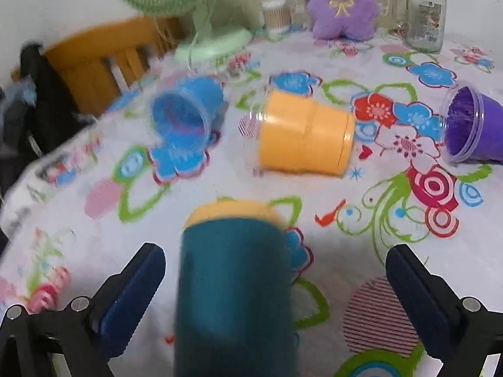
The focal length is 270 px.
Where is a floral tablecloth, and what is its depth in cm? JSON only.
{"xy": [431, 234], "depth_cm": 17.7}
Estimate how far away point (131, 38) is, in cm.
59.4
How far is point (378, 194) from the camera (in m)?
0.211
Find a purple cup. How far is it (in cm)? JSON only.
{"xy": [483, 128], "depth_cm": 17.2}
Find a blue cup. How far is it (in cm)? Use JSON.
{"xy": [185, 117], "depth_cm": 30.8}
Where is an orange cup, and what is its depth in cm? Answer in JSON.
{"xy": [306, 139], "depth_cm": 20.1}
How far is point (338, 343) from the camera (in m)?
0.137
